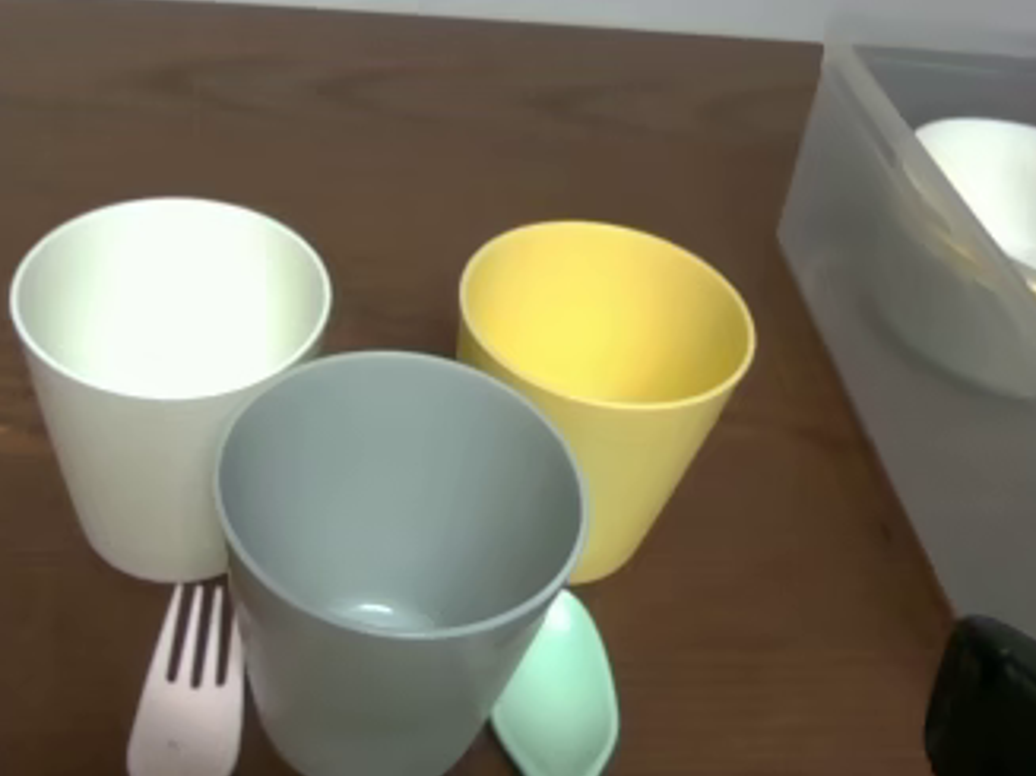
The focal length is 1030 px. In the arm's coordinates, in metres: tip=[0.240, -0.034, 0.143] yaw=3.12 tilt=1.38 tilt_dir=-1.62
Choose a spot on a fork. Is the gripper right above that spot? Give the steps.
Fork: pixel (188, 707)
Where the gripper would land: below the image
Error right in the image ~ -0.040 m
Error up in the image ~ 0.085 m
Image right, in the arm's axes = (cos(yaw), sin(yaw)) = (cos(3.12), sin(3.12)) = (-1.000, 0.022)
Image up, in the arm's axes = (-sin(yaw), cos(yaw)) = (-0.022, -1.000)
Move = error right * image right + error up * image up = -0.040 * (-1.000, 0.022) + 0.085 * (-0.022, -1.000) = (0.038, -0.086) m
Target = tip + move = (0.240, -0.034) + (0.038, -0.086) = (0.278, -0.120) m
Distance to move = sqrt(0.038**2 + (-0.086)**2) = 0.094 m
Lined up (within 0.02 m)? 0.094 >= 0.02, so no
